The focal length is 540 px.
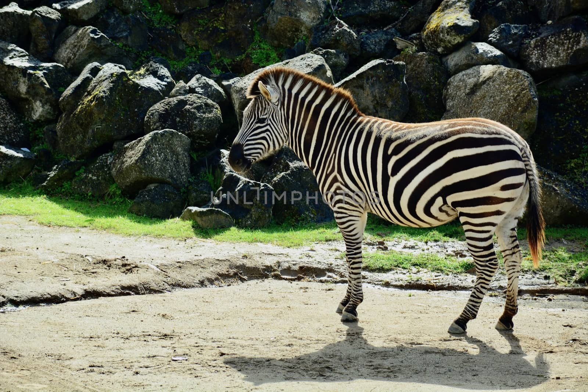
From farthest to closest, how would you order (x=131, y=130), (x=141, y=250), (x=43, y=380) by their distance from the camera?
(x=131, y=130) → (x=141, y=250) → (x=43, y=380)

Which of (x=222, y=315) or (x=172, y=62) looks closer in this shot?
(x=222, y=315)

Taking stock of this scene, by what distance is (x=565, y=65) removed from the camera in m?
11.4

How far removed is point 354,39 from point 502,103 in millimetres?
3966

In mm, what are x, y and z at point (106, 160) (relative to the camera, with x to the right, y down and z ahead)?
(-4029, -764, 11586)

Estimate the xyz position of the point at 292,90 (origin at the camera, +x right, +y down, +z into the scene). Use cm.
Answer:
(-2, -133, 685)

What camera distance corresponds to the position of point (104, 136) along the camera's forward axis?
1169 cm

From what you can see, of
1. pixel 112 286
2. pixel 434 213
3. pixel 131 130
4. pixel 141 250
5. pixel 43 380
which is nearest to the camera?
pixel 43 380

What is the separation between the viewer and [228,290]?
7.39 m

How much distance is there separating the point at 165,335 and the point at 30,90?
9322mm

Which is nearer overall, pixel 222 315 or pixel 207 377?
pixel 207 377

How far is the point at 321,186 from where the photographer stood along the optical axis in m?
6.72

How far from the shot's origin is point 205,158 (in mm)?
11773

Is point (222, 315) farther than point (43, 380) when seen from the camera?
Yes

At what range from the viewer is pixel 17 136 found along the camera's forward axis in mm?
12578

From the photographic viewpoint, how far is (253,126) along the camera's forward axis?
7023 mm

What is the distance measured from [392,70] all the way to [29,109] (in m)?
8.47

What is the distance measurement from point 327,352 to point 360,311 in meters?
1.52

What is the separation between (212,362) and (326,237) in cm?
488

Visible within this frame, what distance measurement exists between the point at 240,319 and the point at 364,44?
907 cm

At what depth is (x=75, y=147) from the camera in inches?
472

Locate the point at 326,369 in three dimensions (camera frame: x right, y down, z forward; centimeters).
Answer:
(28, 154, 478)

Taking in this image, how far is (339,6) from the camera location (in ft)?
47.4
